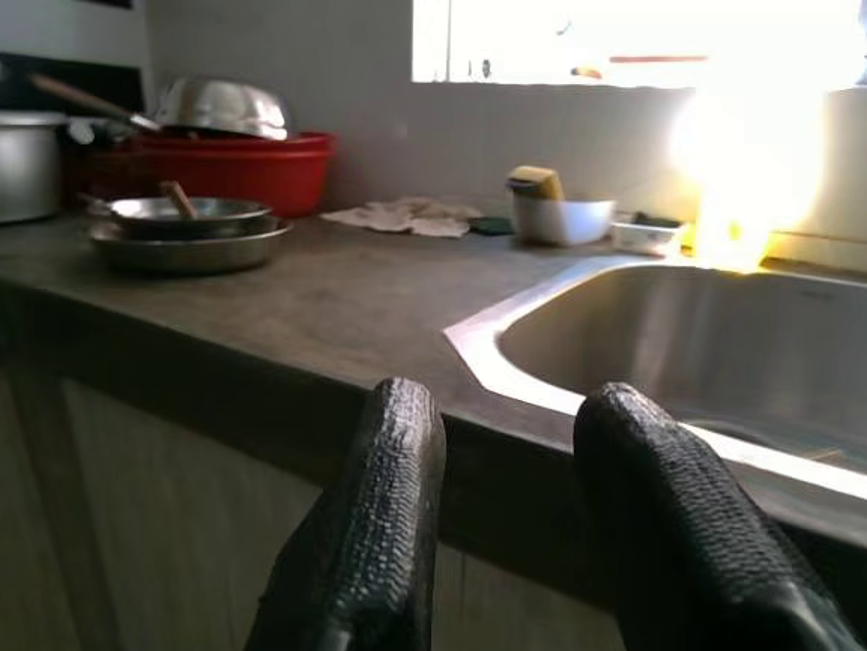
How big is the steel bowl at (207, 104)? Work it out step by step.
Physical size ≈ 16.8 cm
Edge pixels: (161, 99), (288, 114)
Size in the image = √((288 − 161)² + (114 − 99)²) = 128 px
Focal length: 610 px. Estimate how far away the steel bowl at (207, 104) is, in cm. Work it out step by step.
Distance from the camera = focal length × physical size ÷ size in the image = 610 × 16.8 ÷ 128 = 80.1 cm
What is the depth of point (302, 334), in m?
0.412
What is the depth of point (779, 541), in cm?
6.2
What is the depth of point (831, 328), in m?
0.653
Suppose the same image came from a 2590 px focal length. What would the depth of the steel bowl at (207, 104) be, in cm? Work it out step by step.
Distance from the camera = focal length × physical size ÷ size in the image = 2590 × 16.8 ÷ 128 = 339.9 cm
